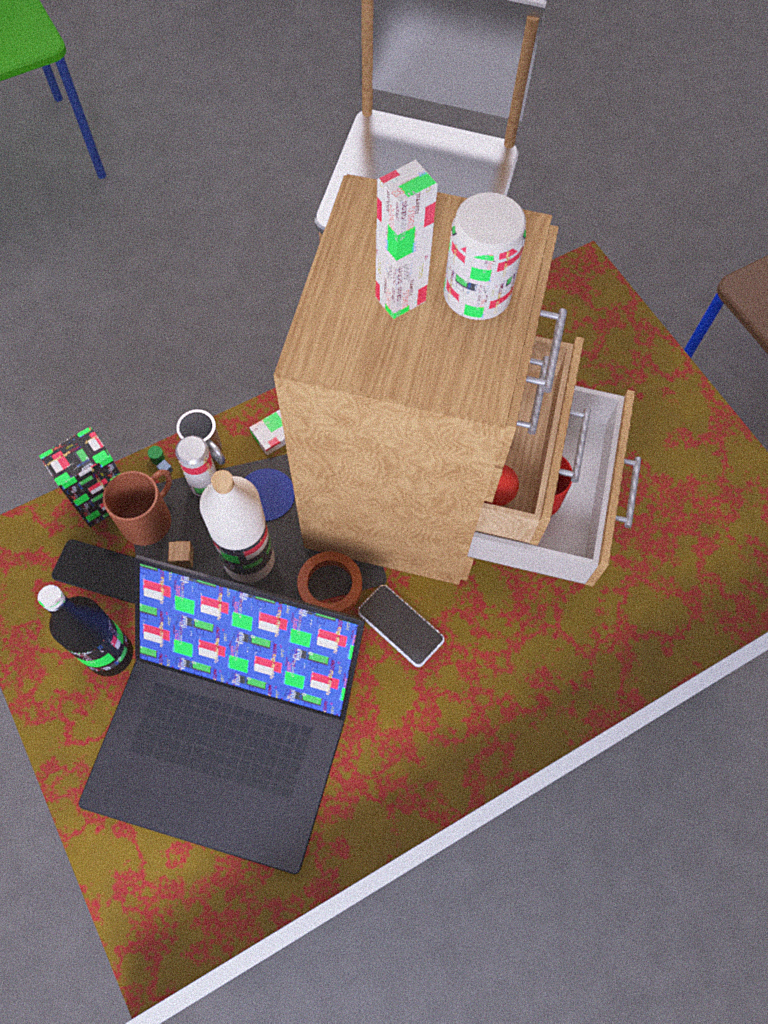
Which of these two is further from the camera: the cube @ (181, 554), the bottle @ (237, 527)?
A) the cube
B) the bottle
A
Estimate how far from the lens the laptop @ (226, 715) is.
A) 0.82 metres
B) 2.36 metres
C) 4.00 metres
D) 1.39 metres
D
How far off is the jar @ (484, 255) from whoever took this picture?
A) 2.03 metres
B) 0.95 metres
B
Compute the depth of the spot at pixel (542, 519) in camera coordinates.
A) 1.94 metres
B) 1.21 metres
B
When you look at this picture and think about how far things are from the camera, which would you say is nearer, the spot at pixel (334, 482) or the spot at pixel (280, 483)?
A) the spot at pixel (334, 482)
B) the spot at pixel (280, 483)
A
How far into the scene is the spot at pixel (563, 44), counting from the camera?
A) 5.30 metres
B) 3.07 metres
B
Would the spot at pixel (79, 334) be farther from the viewpoint than the spot at pixel (503, 545)?
A) Yes
B) No
A
Camera-to-spot at pixel (356, 917) range?
A) 3.65 metres
B) 1.95 metres
B
